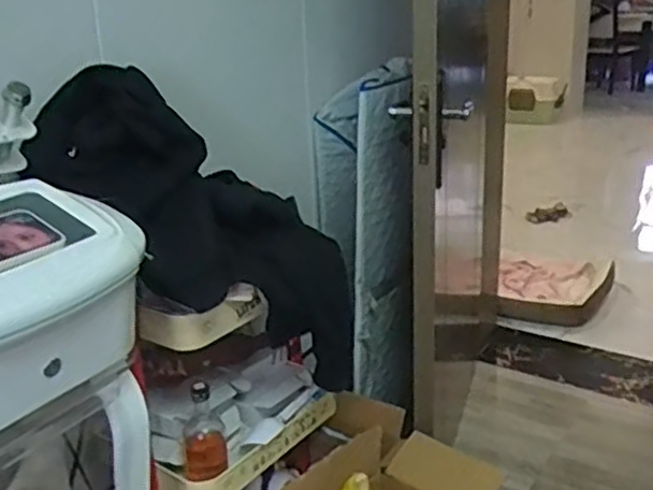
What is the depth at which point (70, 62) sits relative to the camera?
1.211 meters

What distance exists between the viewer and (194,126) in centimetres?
158.2

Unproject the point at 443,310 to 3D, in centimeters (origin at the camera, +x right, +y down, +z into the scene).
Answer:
(34.5, 19.2, 220.1)

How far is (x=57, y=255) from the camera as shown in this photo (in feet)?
2.692

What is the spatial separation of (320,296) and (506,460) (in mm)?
888

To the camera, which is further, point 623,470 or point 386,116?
point 623,470

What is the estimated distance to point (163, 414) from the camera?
4.011ft

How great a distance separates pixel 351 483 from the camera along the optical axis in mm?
1245

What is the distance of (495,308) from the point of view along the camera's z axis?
94.54 inches

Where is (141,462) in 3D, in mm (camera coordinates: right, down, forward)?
(-256, 301, 1023)

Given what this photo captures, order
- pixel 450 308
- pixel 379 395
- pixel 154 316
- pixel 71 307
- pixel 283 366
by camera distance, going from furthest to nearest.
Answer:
pixel 450 308
pixel 379 395
pixel 283 366
pixel 154 316
pixel 71 307

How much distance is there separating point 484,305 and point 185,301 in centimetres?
142.2

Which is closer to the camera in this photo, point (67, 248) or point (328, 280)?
point (67, 248)

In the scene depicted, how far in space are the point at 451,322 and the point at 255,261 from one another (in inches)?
47.16

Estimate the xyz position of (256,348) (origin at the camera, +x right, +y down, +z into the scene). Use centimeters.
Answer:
(-13.4, 19.7, 141.0)

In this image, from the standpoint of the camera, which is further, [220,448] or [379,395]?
[379,395]

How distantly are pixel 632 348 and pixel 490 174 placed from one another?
0.711 m

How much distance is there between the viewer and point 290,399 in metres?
1.336

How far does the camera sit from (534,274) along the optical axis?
2.617 meters

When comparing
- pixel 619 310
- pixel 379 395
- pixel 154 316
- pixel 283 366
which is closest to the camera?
pixel 154 316

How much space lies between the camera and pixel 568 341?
237.5cm

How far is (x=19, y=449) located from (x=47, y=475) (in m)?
0.223

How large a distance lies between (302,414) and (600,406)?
3.398 ft
